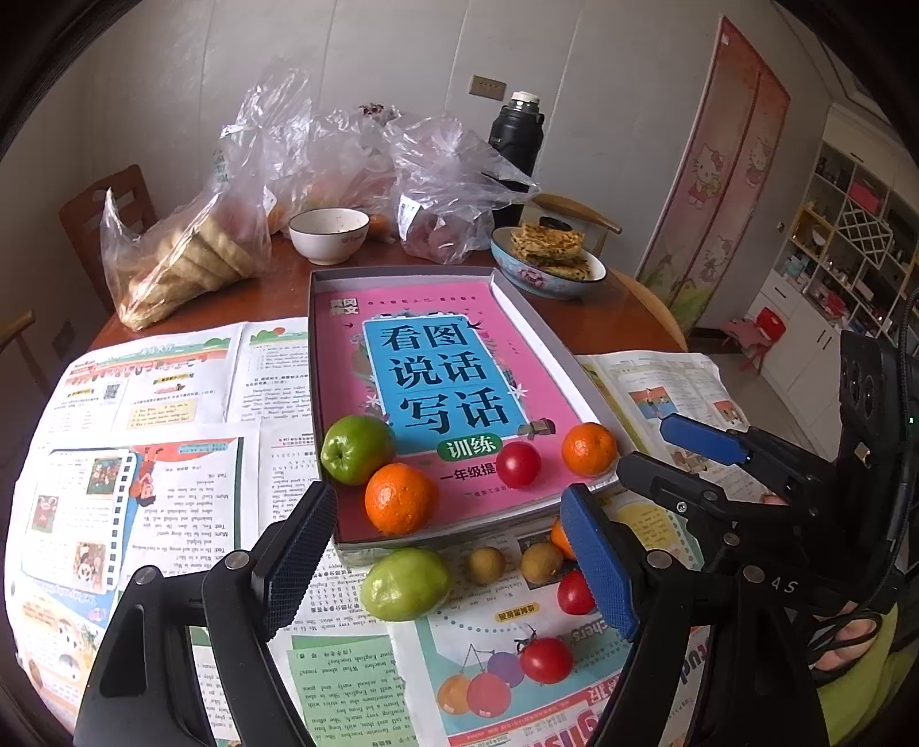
Suppose the tomato @ <518, 462> is centered in the frame; which way should the camera turn to center the green apple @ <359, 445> instead, right or left? Answer: left
If a sideways scanning beam hits the green apple after the tomato @ <518, 462>, is it travelling toward the left or right? Answer: left
